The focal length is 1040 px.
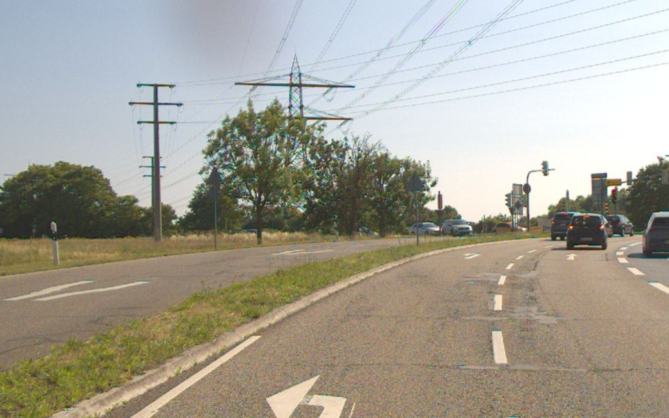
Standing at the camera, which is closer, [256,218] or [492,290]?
[492,290]

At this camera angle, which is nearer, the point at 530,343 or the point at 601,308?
the point at 530,343

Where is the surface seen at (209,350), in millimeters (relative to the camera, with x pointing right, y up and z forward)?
(-1344, -1459, 11340)

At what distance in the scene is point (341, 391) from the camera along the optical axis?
9.03m

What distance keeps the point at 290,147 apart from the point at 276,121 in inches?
160

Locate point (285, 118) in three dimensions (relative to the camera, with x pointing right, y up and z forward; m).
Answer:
(-2.57, 4.58, 55.31)

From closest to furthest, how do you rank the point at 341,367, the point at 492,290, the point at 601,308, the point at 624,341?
the point at 341,367
the point at 624,341
the point at 601,308
the point at 492,290

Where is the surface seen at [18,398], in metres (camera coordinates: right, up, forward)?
(-2.35, -1.35, 7.93)

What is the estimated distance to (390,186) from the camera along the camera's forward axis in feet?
231

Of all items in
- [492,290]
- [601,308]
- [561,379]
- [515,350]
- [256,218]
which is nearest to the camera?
[561,379]

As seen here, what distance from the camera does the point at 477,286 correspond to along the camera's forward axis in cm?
2157

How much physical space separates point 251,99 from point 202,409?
46226mm

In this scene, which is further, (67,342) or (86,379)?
(67,342)

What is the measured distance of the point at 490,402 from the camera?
8464mm

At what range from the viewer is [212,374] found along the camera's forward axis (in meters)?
10.0

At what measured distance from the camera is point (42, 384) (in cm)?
850

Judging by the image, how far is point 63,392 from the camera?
8.19 m

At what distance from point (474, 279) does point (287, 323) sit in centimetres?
1006

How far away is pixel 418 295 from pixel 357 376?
9588 millimetres

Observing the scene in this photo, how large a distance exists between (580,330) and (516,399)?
214 inches

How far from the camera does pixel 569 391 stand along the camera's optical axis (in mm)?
8907

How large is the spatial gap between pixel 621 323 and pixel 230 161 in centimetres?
4175

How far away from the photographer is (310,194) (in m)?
66.3
